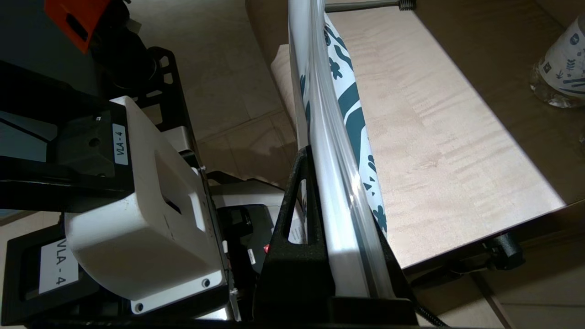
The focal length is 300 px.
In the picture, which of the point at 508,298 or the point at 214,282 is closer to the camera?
the point at 214,282

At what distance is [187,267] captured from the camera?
0.362 m

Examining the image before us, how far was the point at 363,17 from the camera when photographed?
41.6cm

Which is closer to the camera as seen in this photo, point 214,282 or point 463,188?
point 463,188

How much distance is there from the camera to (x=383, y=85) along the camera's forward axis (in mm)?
364

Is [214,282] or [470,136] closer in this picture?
[470,136]

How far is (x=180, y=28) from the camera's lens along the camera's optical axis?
1.592 m

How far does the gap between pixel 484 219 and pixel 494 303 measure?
806 millimetres

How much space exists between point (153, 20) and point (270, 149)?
111.7cm

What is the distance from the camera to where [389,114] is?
345 mm

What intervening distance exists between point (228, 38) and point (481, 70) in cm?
138.4

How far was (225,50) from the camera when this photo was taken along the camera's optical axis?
147.4cm

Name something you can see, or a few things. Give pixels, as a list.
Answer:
- bag [329,137]

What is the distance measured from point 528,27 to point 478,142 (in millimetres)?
195

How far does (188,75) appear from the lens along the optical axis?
1444 mm

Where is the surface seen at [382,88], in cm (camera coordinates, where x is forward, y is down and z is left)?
(36.1, -9.2, -10.8)

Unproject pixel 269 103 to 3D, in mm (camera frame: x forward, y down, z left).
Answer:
(1296, -266, 104)

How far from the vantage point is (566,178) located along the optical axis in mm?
294
